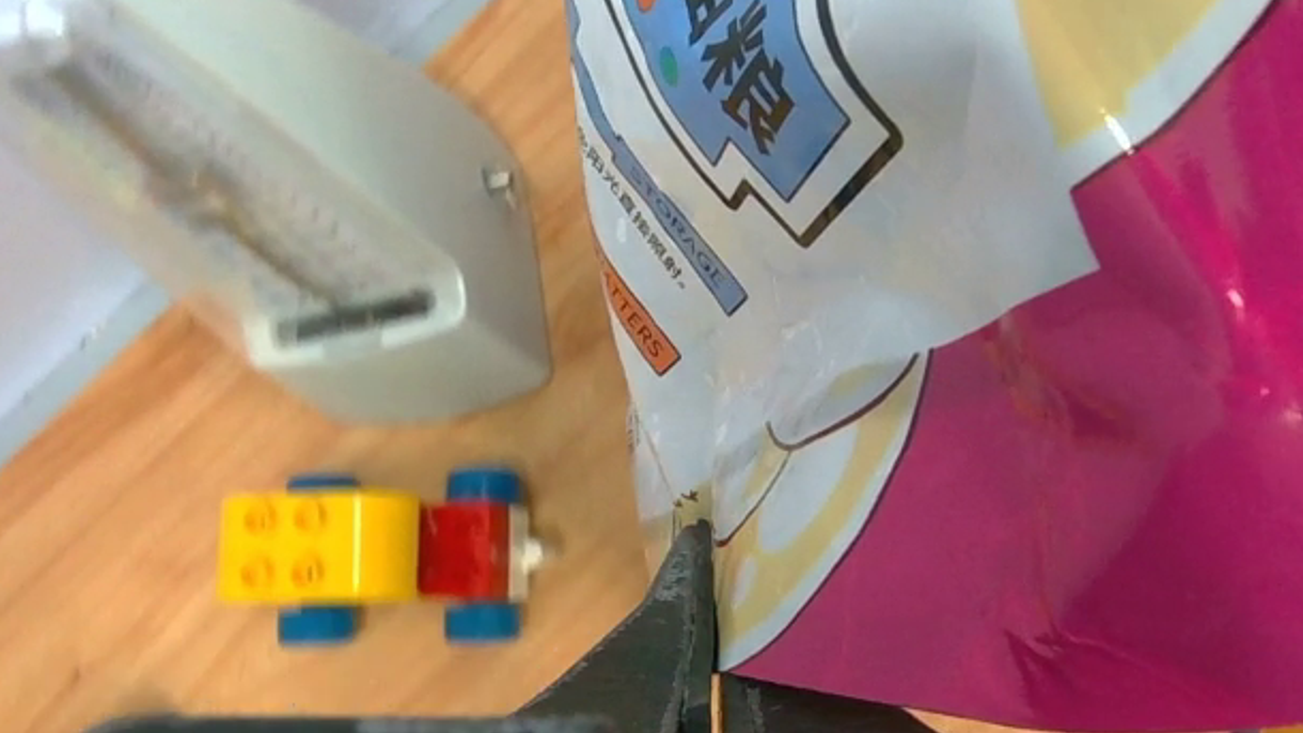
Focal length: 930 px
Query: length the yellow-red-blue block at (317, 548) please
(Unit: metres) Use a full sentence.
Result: End to end, the yellow-red-blue block at (317, 548) spans about 0.059 metres.
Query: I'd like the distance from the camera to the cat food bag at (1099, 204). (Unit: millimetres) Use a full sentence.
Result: The z-distance from the camera to the cat food bag at (1099, 204) is 79 millimetres.
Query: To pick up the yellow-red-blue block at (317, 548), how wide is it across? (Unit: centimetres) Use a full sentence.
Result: From the image, the width of the yellow-red-blue block at (317, 548) is estimated at 3.2 centimetres.
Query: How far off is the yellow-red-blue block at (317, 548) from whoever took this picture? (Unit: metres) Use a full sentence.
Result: Along the camera's viewing axis, the yellow-red-blue block at (317, 548) is 0.270 metres out.
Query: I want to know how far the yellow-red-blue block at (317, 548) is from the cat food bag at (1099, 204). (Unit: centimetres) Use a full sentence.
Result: Measured point to point, the yellow-red-blue block at (317, 548) and the cat food bag at (1099, 204) are 25.0 centimetres apart.
